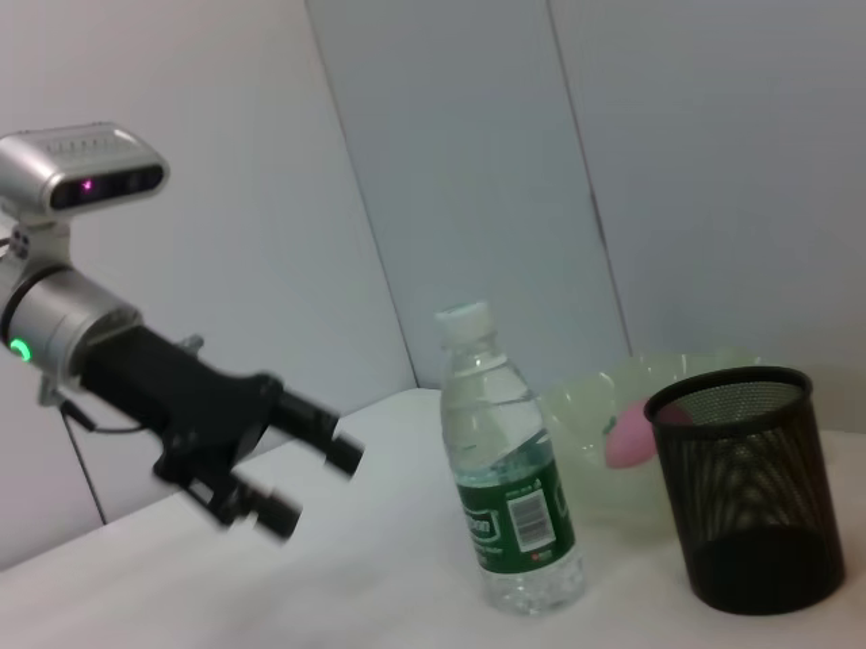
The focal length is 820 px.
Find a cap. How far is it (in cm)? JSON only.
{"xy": [464, 323], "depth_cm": 44.8}
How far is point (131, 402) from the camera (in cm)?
43.1
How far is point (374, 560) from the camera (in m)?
0.599
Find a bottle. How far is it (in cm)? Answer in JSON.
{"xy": [497, 440], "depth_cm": 45.1}
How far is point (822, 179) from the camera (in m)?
0.542
